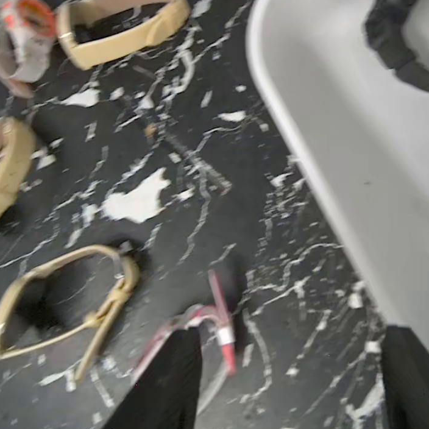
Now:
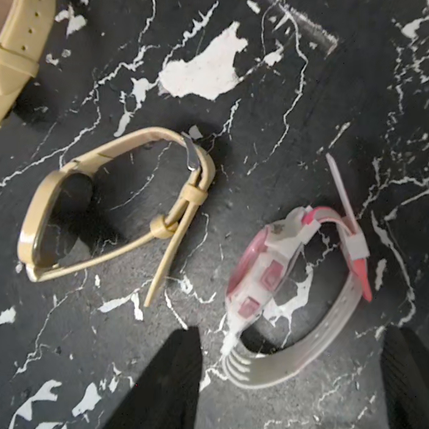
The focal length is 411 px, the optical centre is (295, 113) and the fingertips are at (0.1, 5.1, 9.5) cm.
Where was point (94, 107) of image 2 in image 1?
[53, 224]
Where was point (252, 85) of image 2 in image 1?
[169, 213]
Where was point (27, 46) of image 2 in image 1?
[9, 184]
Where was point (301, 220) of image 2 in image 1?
[191, 316]
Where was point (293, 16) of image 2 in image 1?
[201, 166]
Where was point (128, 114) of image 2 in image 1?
[78, 230]
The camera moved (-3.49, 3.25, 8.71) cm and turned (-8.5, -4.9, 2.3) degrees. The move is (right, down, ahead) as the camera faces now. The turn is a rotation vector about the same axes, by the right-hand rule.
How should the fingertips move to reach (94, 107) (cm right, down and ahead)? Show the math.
In image 1: (53, 224)
Lens distortion: small, but non-square pixels can throw off triangulation
Depth by eye ≈ 18.0 cm
Right of the camera = (x - centre x) · depth / focal length = (94 - 295) · 18.0 / 411 = -8.8 cm
Down from the camera = (y - centre y) · depth / focal length = (107 - 113) · 18.0 / 411 = -0.3 cm
Offset = (right, down, depth) - fingertips = (-8.8, -0.3, 18.0) - (0.1, 5.1, 9.5) = (-8.9, -5.4, 8.5) cm
Between the fingers? no
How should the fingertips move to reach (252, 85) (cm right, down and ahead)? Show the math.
In image 1: (169, 213)
Lens distortion: small, but non-square pixels can throw off triangulation
Depth by eye ≈ 17.2 cm
Right of the camera = (x - centre x) · depth / focal length = (252 - 295) · 17.2 / 411 = -1.8 cm
Down from the camera = (y - centre y) · depth / focal length = (85 - 113) · 17.2 / 411 = -1.2 cm
Offset = (right, down, depth) - fingertips = (-1.8, -1.2, 17.2) - (0.1, 5.1, 9.5) = (-1.9, -6.3, 7.7) cm
Between the fingers? no
